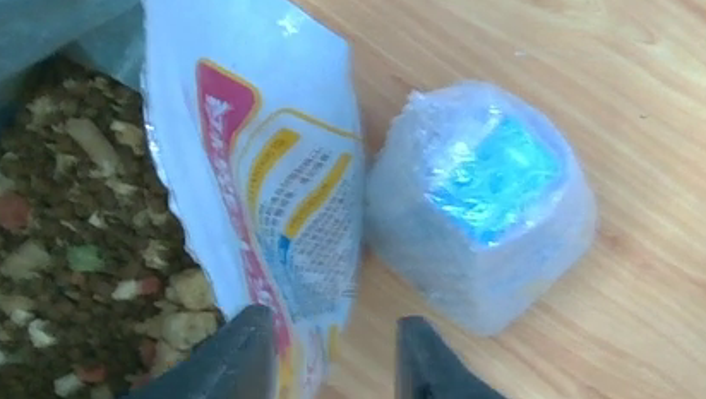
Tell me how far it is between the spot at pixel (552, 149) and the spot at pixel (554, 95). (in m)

0.218

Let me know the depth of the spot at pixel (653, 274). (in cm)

42.2

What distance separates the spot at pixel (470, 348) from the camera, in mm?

427

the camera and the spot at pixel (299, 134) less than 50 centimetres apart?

Yes

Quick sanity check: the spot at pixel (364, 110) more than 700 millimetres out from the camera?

No

